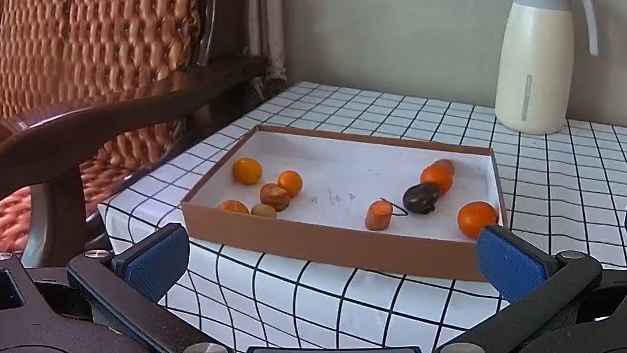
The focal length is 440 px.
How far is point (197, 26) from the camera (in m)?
0.848
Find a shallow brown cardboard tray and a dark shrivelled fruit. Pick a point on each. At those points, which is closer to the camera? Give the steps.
Shallow brown cardboard tray: pixel (329, 241), depth ~ 40.8 cm
Dark shrivelled fruit: pixel (421, 197), depth ~ 49.1 cm
Comparison: 40.8 < 49.1
Closer: shallow brown cardboard tray
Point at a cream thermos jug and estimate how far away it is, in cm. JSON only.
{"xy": [539, 54], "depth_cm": 65.7}
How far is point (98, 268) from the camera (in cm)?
8.3
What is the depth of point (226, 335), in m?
0.459
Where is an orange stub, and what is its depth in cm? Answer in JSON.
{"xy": [379, 214], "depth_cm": 46.2}
